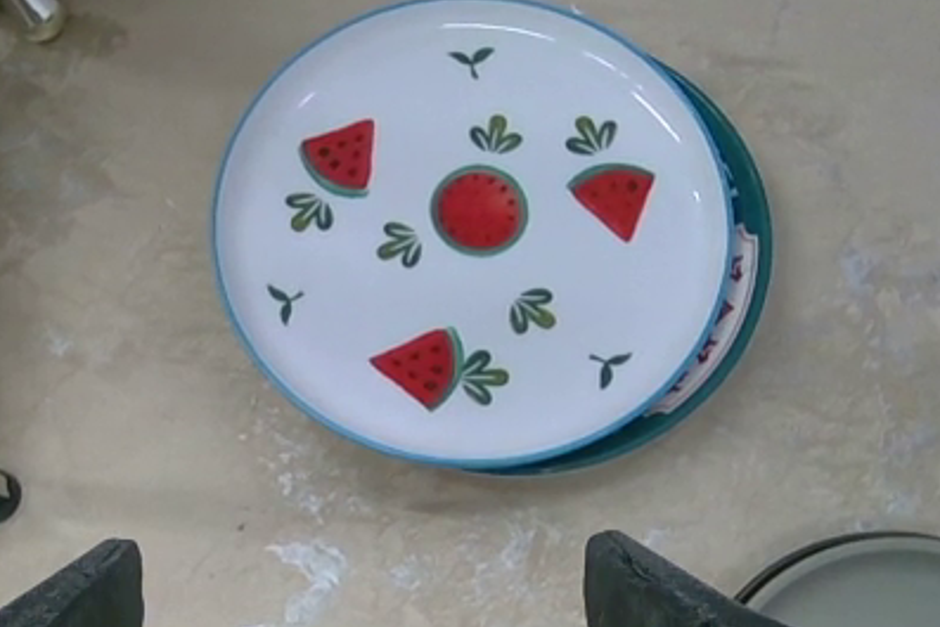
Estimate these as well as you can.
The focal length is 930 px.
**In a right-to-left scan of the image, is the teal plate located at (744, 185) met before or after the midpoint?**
Before.

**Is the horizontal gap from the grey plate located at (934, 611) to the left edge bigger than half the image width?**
Yes.

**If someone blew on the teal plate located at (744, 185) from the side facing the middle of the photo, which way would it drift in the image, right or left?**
Right.

